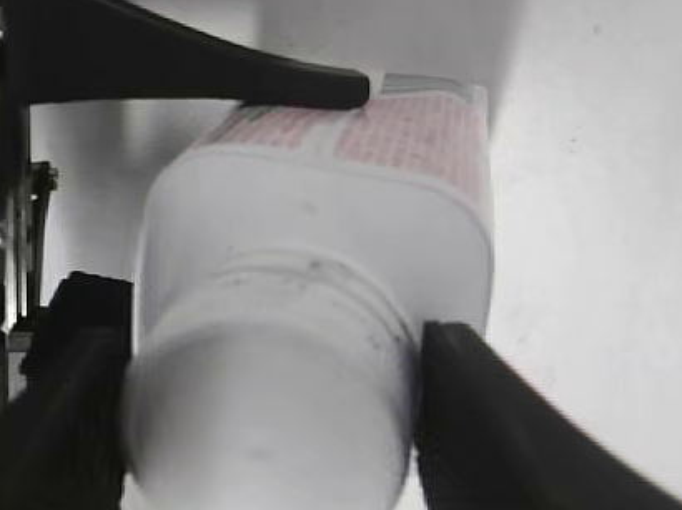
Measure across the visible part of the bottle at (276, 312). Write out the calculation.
Real span ~ 4.5 cm
Endpoints: (136, 297), (422, 328)
Span in the image = sqrt((422 - 136)**2 + (328 - 297)**2) = 288 px
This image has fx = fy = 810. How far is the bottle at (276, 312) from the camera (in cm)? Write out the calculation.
Depth = focal length * real span / span in the image = 810 * 4.5 / 288 = 12.7 cm
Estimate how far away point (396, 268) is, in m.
0.117
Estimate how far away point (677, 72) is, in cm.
19.3
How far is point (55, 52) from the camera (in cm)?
15.1
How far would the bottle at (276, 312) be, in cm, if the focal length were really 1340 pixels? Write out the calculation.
Depth = focal length * real span / span in the image = 1340 * 4.5 / 288 = 20.9 cm
